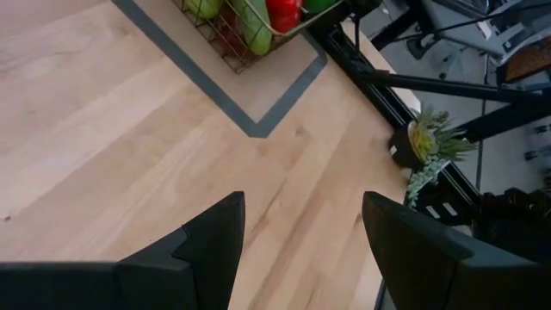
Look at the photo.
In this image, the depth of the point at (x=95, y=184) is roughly 276 millimetres.
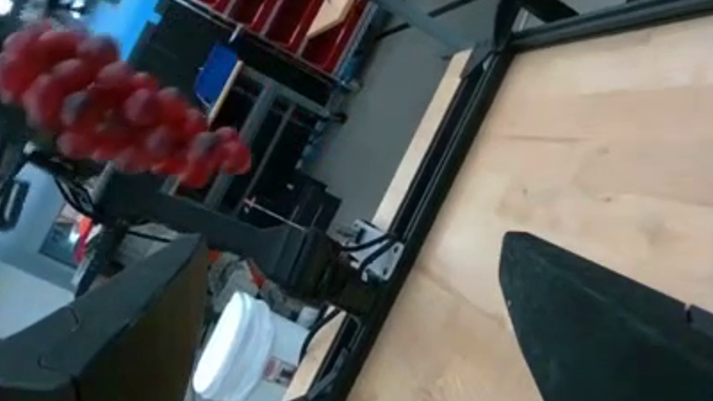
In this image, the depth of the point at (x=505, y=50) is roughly 729 millimetres.
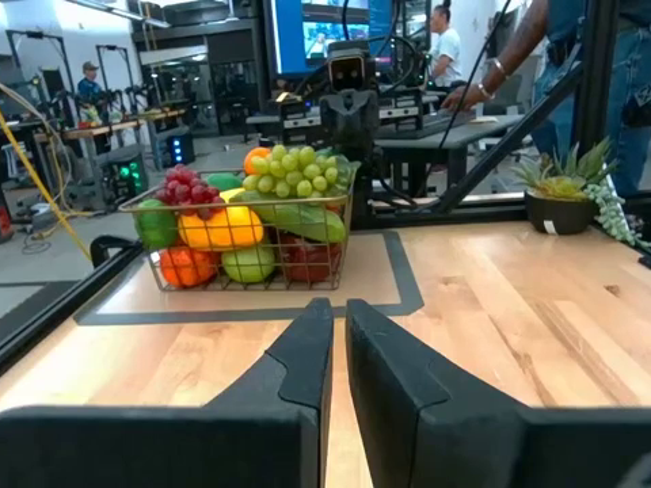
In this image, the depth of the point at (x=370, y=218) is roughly 754 millimetres.
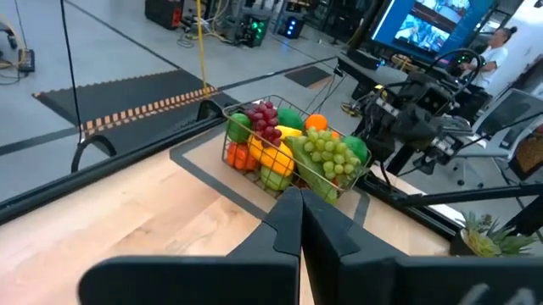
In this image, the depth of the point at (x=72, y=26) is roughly 2870 millimetres.
